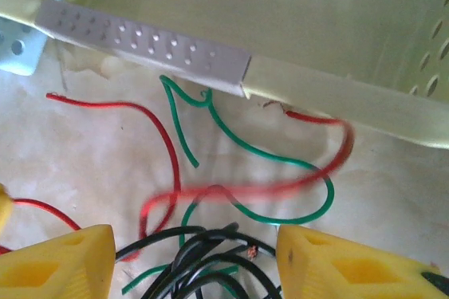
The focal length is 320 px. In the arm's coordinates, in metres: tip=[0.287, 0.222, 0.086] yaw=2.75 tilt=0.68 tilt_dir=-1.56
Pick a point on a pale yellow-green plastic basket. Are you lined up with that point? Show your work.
Pale yellow-green plastic basket: pixel (338, 10)
Going straight down, the gripper lands at: (238, 212)
Offset right in the image ≈ 0.055 m
Offset up in the image ≈ 0.103 m
Image right, in the arm's axes = (cos(yaw), sin(yaw)) = (cos(2.75), sin(2.75)) = (-0.924, 0.382)
Image up, in the arm's axes = (-sin(yaw), cos(yaw)) = (-0.382, -0.924)
Move = offset right · image right + offset up · image up = 0.055 · (-0.924, 0.382) + 0.103 · (-0.382, -0.924) = (-0.090, -0.074) m
Target = tip + move = (0.287, 0.222) + (-0.090, -0.074) = (0.197, 0.148) m
Distance to move = √((-0.090)² + (-0.074)²) = 0.117 m
Lined up (within 0.02 m)? 0.117 ≥ 0.02, so no
